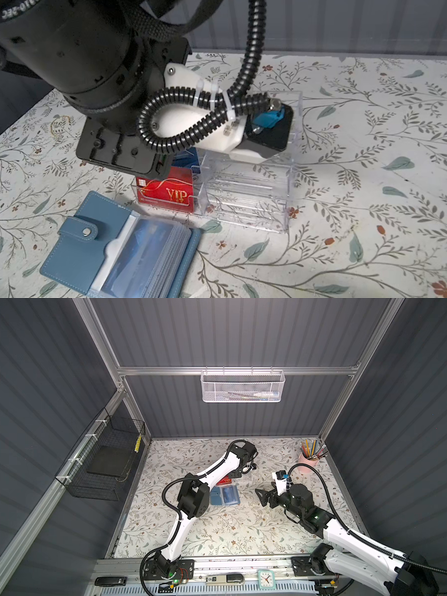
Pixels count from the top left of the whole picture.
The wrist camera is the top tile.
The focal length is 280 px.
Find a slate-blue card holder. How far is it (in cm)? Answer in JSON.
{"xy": [82, 257], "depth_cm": 31.5}
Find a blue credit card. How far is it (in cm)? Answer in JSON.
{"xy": [136, 259], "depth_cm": 29.3}
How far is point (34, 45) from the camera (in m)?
0.118
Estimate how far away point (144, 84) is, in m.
0.171
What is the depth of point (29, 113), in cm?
63.7
